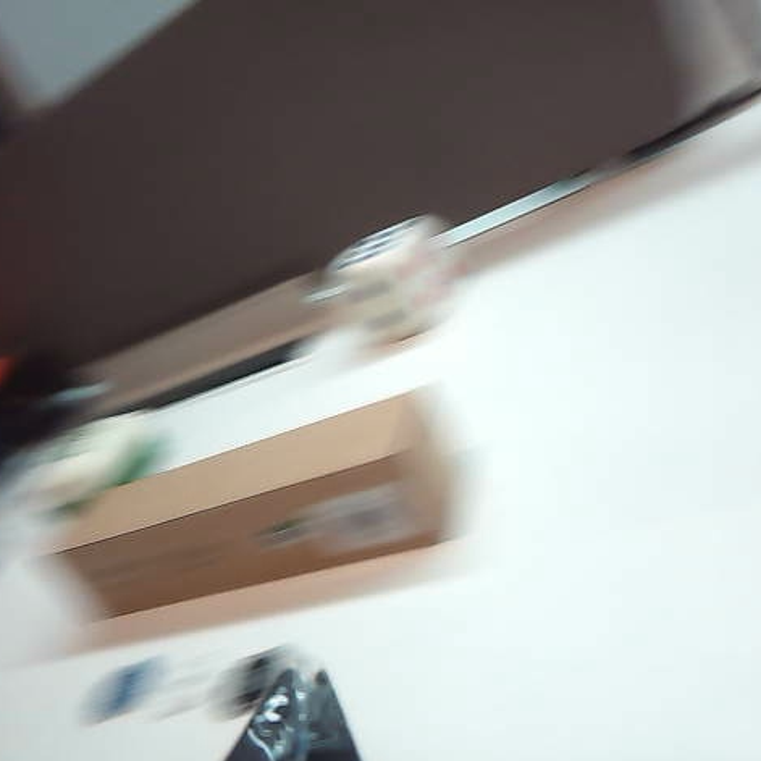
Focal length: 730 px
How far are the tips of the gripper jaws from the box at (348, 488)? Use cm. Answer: 32.3
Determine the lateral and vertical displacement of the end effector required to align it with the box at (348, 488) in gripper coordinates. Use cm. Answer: left by 1.1 and down by 18.7
